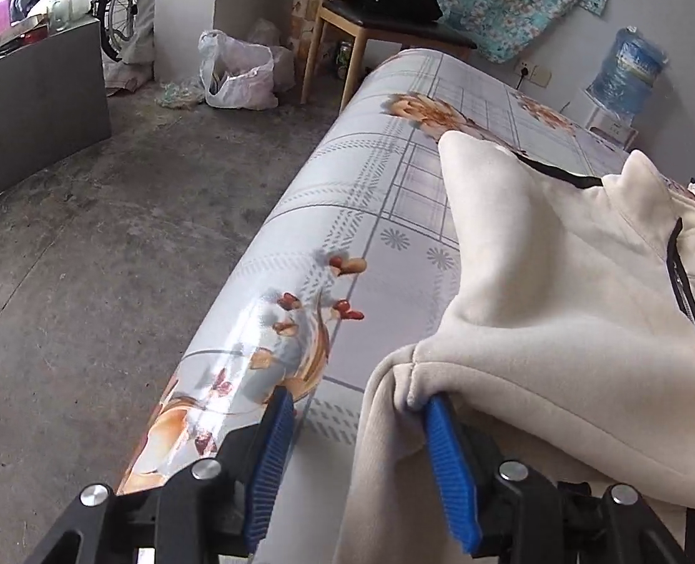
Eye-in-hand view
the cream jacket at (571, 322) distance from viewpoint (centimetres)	14.4
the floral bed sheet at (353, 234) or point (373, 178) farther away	point (373, 178)
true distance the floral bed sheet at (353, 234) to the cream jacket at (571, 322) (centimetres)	11.3
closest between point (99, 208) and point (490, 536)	point (490, 536)
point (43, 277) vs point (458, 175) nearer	point (458, 175)
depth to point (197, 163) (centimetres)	98.9
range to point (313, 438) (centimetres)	12.5
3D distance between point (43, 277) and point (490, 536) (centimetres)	93.6
